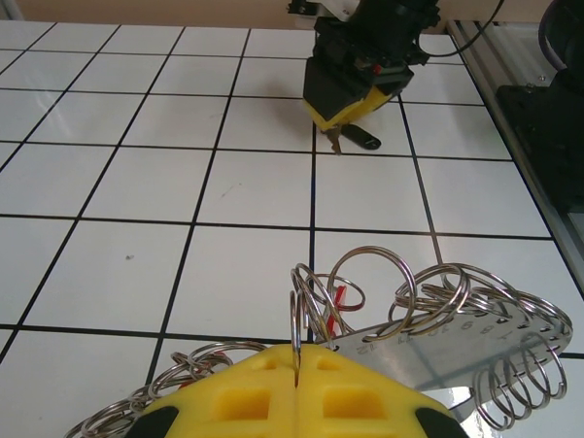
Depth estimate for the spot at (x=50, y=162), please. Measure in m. 0.375 meters
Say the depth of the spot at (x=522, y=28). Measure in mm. 588 millimeters
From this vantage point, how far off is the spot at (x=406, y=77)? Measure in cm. 35.4 centimeters
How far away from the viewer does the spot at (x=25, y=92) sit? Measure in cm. 46.0 centimeters
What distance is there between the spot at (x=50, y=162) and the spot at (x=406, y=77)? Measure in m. 0.352 meters
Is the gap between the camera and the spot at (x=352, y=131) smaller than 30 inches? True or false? True
